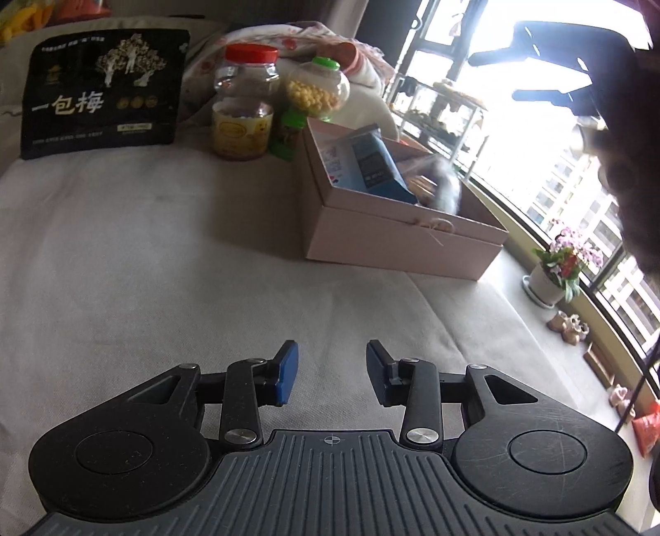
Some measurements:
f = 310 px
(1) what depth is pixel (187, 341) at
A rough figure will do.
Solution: 7in
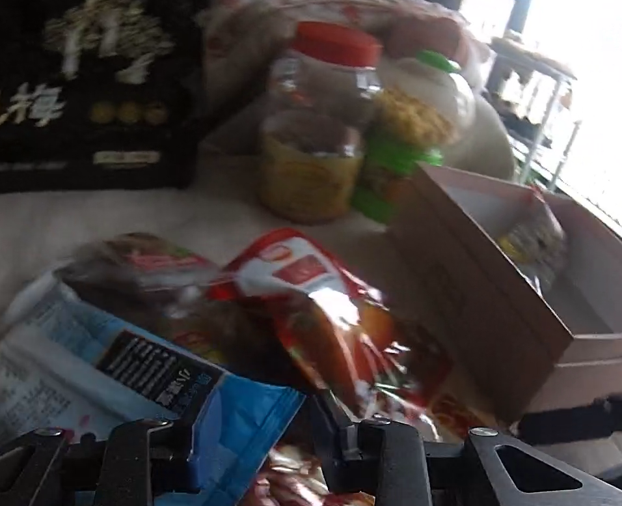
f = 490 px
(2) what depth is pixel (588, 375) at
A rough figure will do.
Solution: 10in
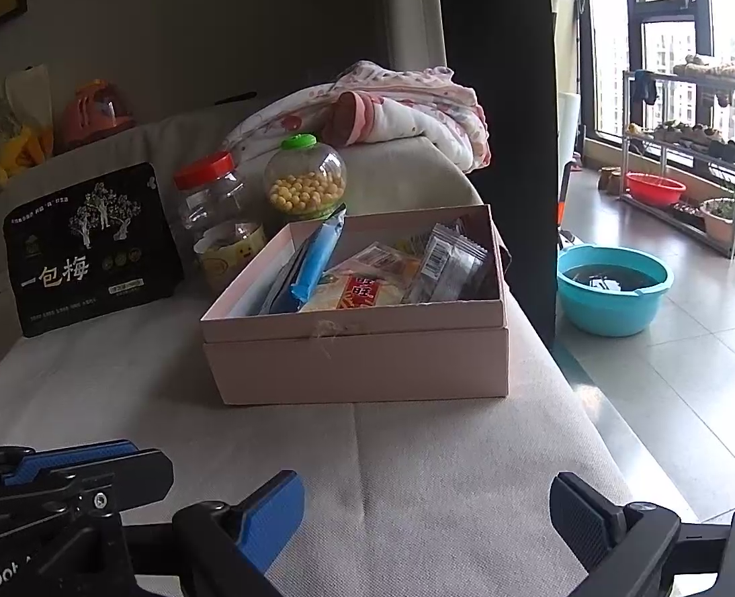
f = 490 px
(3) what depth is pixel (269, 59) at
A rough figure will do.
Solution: 48in
